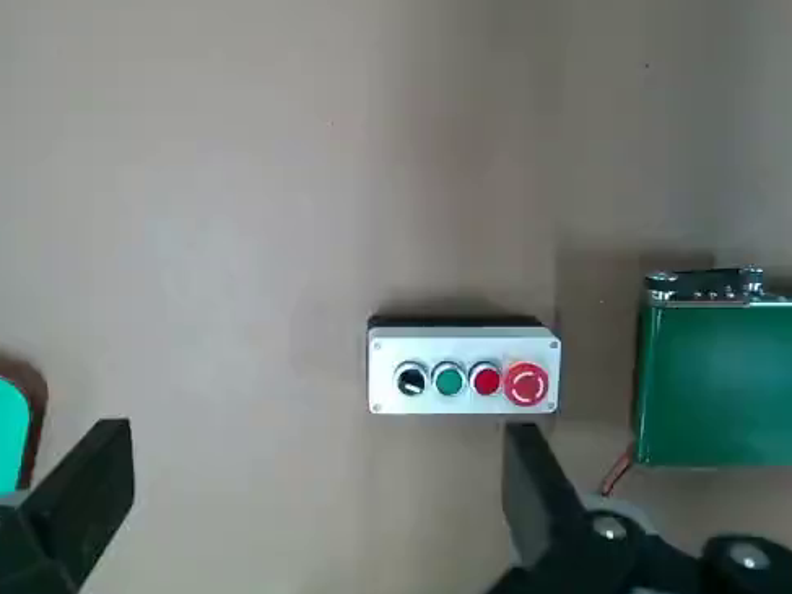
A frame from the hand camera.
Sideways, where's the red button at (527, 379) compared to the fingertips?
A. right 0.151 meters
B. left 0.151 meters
A
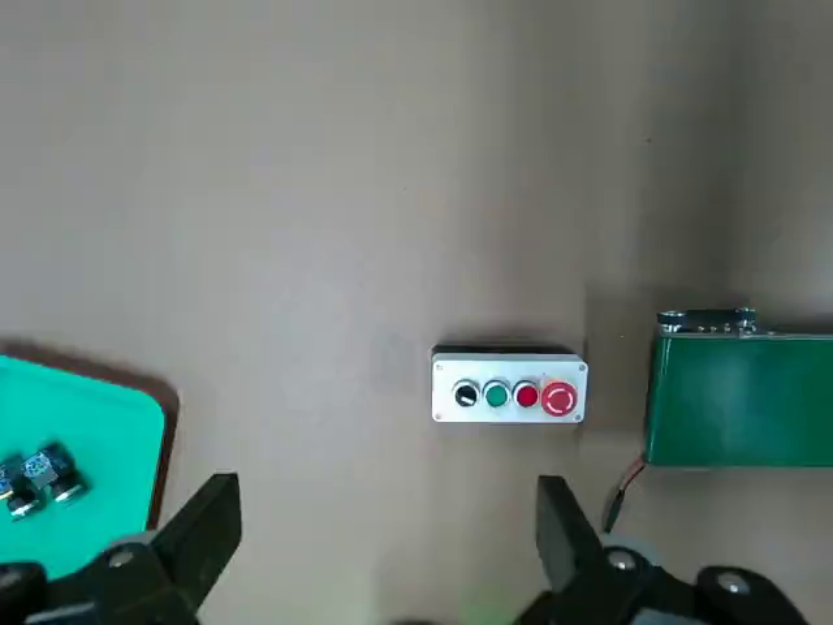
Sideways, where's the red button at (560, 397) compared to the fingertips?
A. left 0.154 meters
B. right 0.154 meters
B
